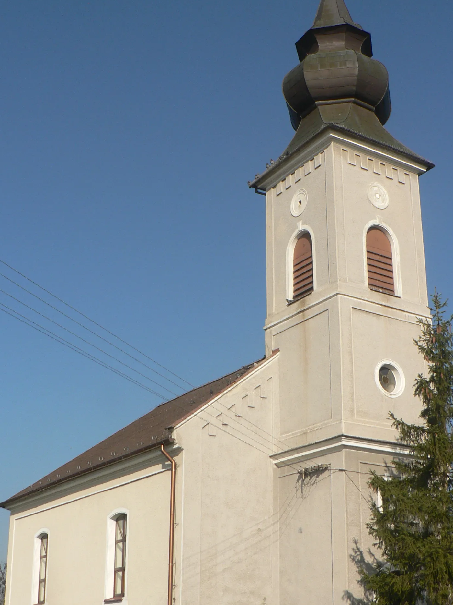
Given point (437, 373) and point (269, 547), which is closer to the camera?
point (437, 373)

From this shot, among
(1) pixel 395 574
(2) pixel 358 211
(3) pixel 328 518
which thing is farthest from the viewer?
(2) pixel 358 211

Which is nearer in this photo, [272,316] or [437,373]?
[437,373]

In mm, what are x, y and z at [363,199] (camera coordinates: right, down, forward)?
(3943, -2964, 22877)

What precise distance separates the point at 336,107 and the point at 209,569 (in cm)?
1415

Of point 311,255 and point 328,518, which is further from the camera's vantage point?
point 311,255

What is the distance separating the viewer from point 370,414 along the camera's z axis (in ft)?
65.8

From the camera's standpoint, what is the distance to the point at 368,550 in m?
18.3

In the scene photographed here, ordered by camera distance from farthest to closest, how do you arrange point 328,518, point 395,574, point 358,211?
point 358,211
point 328,518
point 395,574

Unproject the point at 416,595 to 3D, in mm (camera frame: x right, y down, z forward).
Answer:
(3695, 5684, 15389)

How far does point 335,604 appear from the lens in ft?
58.8

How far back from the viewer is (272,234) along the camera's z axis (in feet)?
80.9

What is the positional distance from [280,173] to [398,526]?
1277 centimetres

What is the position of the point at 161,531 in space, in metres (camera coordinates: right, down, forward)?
(-1.60, 5.62, 19.54)

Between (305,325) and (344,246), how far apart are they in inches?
95.5

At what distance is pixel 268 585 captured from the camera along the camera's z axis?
19.8 m

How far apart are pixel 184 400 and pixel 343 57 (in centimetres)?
1236

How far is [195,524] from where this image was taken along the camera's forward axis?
19.1m

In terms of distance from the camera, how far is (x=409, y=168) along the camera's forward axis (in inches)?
957

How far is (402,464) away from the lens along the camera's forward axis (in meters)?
16.7

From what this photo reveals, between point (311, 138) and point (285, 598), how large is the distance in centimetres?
1268

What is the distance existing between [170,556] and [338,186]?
10.9m

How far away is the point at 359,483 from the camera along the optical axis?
18829 mm
